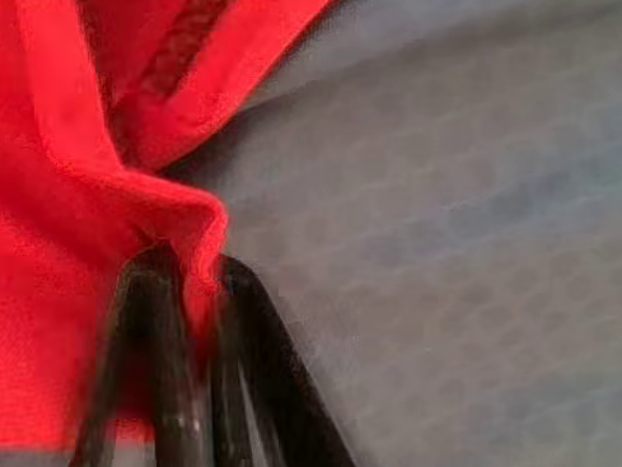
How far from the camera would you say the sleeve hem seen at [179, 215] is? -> About 113 millimeters.
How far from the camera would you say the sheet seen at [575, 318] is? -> About 166 millimeters.
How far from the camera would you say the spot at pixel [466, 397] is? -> About 165 millimeters.
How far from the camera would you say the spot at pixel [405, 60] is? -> About 141 millimeters.
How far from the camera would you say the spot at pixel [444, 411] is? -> About 164 millimeters.
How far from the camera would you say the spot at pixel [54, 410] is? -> About 117 millimeters.
